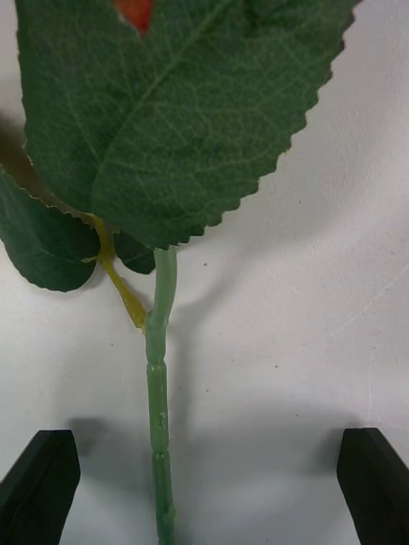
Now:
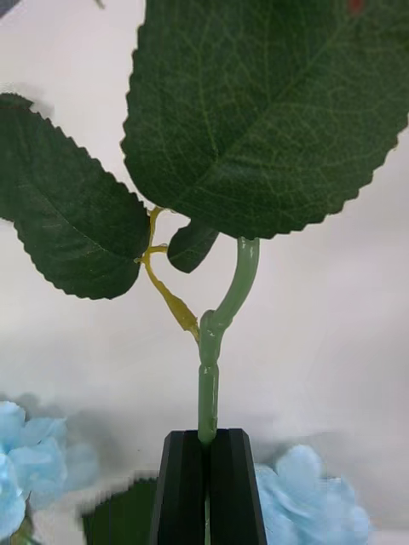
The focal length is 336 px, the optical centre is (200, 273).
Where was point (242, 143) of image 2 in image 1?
moved
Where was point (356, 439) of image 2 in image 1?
out of view
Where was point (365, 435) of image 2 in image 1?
out of view
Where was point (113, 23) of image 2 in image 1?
out of view
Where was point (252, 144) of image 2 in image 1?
moved
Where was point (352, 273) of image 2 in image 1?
out of view
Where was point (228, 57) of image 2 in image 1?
moved
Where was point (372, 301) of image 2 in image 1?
out of view
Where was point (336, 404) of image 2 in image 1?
out of view
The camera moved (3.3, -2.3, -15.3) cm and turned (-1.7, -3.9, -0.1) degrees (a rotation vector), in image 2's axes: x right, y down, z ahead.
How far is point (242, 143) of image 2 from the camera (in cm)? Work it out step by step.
Same point in image 1: it moved, so can't triangulate
Estimated depth ≈ 6.5 cm
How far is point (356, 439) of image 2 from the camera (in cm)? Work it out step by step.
Same point in image 1: out of view, so can't triangulate
Estimated depth ≈ 24.7 cm
